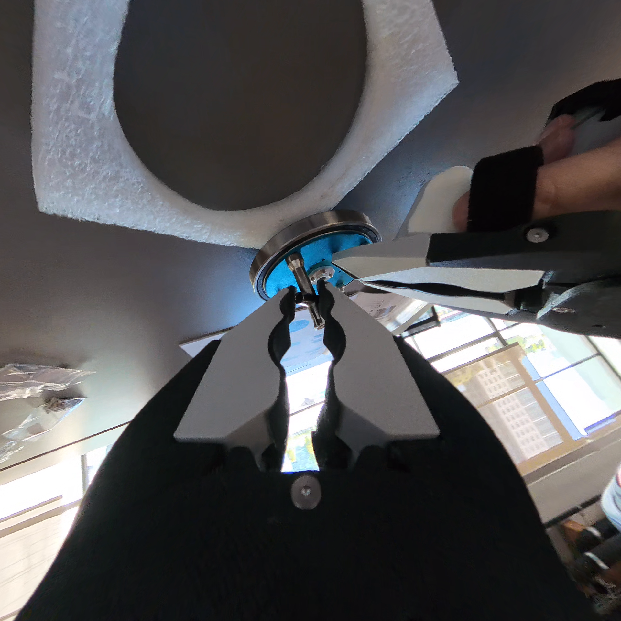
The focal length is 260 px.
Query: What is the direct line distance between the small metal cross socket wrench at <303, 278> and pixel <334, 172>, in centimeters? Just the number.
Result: 5.6
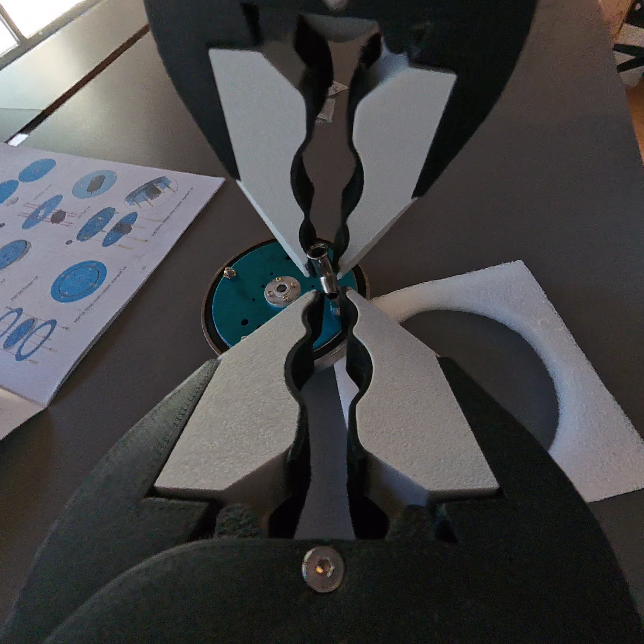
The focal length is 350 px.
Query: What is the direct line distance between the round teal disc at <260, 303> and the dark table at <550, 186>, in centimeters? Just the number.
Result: 22.1
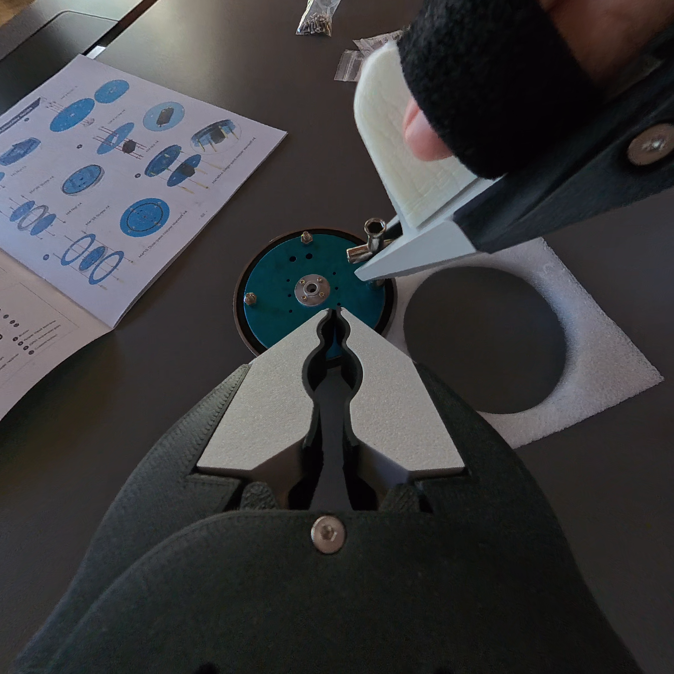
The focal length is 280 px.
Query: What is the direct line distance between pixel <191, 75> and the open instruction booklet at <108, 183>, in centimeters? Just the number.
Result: 14.8
